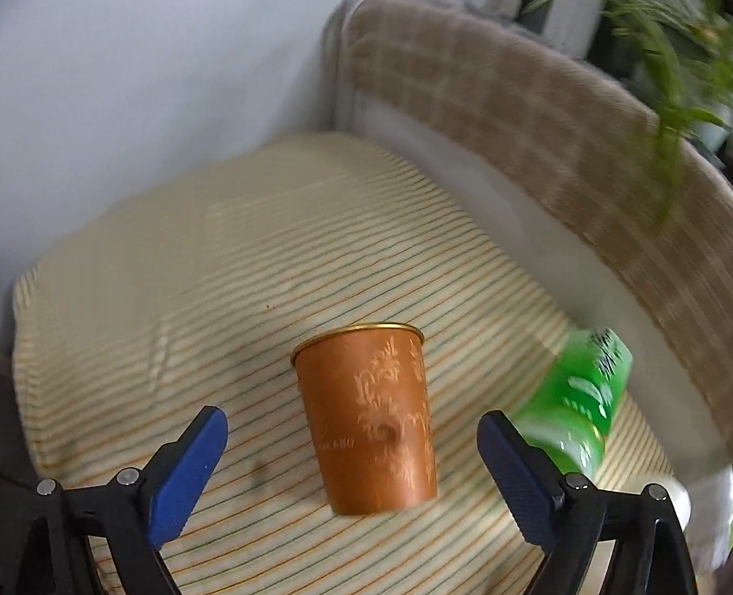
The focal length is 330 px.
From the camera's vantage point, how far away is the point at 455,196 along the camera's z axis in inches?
13.61

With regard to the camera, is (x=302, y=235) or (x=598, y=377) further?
(x=302, y=235)

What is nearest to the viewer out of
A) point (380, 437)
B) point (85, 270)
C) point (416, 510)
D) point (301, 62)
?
point (380, 437)

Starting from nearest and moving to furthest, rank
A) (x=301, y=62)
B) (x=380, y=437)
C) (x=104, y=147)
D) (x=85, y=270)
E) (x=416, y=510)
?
(x=380, y=437) < (x=416, y=510) < (x=85, y=270) < (x=104, y=147) < (x=301, y=62)

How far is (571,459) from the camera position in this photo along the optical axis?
0.426 ft

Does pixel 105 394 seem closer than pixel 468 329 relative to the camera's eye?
Yes

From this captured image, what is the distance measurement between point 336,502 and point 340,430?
3.8 cm

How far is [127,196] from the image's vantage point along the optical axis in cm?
31.8

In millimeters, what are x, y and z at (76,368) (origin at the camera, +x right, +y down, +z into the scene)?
(-214, 49, 167)

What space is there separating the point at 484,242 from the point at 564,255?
82 millimetres

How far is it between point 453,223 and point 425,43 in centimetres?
20.0

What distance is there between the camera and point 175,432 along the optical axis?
0.536ft

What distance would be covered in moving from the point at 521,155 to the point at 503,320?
5.98 inches

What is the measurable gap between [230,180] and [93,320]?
19.5 cm

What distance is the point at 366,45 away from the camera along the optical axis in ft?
1.047

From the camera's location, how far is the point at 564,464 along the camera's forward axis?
0.436 ft

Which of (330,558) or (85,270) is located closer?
(330,558)

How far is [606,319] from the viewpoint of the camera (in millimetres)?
252

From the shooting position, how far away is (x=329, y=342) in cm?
14.6

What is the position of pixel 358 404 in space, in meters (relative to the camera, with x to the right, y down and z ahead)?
(-0.003, 0.045, 0.135)

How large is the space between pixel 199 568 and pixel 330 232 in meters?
0.270

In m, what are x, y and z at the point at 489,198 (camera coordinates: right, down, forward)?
(0.127, -0.103, 0.313)

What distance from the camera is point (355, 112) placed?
406 mm
